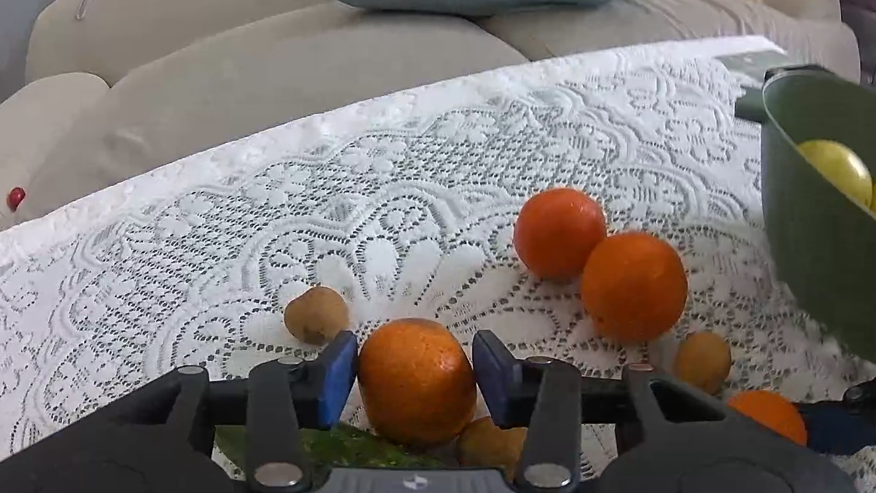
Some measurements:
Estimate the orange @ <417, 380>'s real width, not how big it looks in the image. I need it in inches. 1.3 inches
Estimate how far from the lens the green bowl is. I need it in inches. 5.3 inches
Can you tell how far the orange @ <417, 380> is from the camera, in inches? 5.0 inches
